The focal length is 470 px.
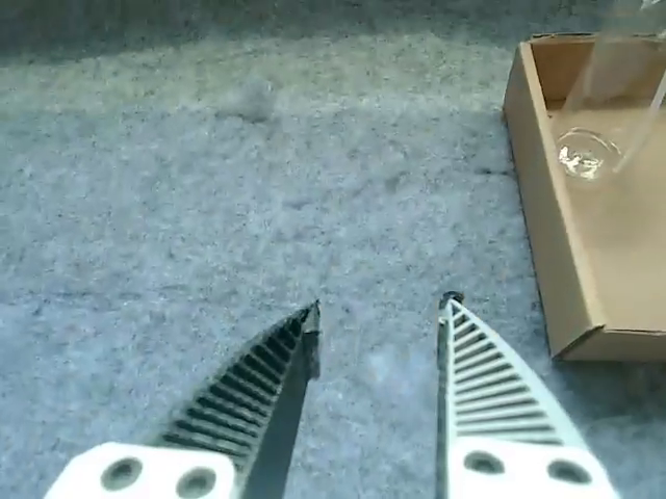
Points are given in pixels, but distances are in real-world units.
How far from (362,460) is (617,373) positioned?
0.370ft

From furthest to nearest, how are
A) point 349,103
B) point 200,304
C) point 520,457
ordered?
point 349,103, point 200,304, point 520,457

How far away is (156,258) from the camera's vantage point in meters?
0.240

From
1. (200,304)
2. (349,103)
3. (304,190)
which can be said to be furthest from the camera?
(349,103)

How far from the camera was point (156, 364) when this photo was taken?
214 millimetres

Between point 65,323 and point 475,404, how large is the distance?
0.679 feet

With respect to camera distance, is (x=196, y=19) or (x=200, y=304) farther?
(x=196, y=19)

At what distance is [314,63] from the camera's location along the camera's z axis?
0.977ft

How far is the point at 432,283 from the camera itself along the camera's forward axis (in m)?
0.223

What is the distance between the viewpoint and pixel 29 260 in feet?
0.804

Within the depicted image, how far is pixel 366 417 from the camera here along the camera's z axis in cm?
19.7

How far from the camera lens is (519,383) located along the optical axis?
9.4 centimetres

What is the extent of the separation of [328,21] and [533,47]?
13.9 cm

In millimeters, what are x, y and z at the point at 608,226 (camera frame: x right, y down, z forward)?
(134, -11, 228)

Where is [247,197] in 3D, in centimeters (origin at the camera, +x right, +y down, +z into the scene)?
(-4.6, -2.8, 25.4)

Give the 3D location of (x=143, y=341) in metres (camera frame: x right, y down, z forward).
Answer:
(-0.088, 0.044, 0.220)

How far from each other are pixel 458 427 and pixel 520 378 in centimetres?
1.8

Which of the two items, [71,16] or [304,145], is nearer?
[304,145]

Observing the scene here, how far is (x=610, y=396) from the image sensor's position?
194 mm

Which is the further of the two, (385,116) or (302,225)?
(385,116)

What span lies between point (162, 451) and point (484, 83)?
269 millimetres

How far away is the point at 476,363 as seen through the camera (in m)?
0.102

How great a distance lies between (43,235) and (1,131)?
0.091 metres
